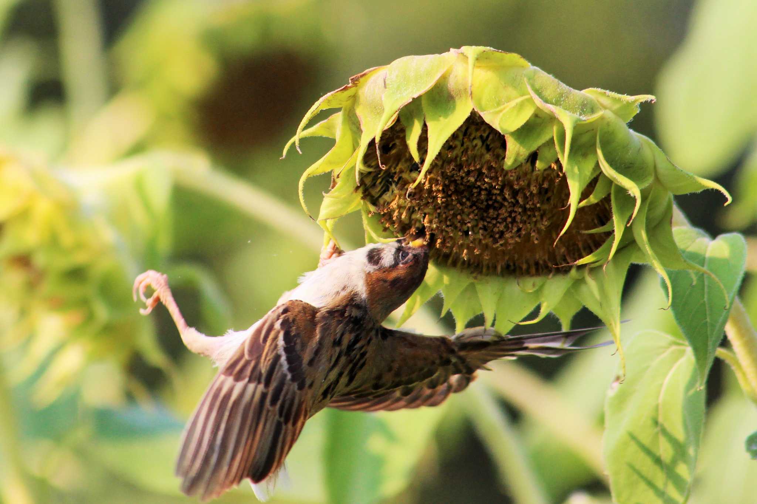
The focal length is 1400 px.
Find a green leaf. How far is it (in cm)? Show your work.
Location: (705, 292)
Edge pixels: (699, 384), (718, 236)
Apparent size = sqrt((718 - 699)^2 + (384 - 236)^2) = 149 px
Physical size: about 6.1 cm
Distance = focal length * physical size / apparent size = 1400 * 6.1 / 149 = 57.3 cm
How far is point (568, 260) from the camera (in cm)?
60.3
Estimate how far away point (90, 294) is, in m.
0.813
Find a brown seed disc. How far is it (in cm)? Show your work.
Location: (481, 203)
Edge pixels: (367, 167), (603, 242)
Apparent size = sqrt((603 - 367)^2 + (242 - 167)^2) = 248 px
Physical size: about 10.6 cm
Distance = focal length * physical size / apparent size = 1400 * 10.6 / 248 = 59.8 cm
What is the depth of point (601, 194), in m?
0.570
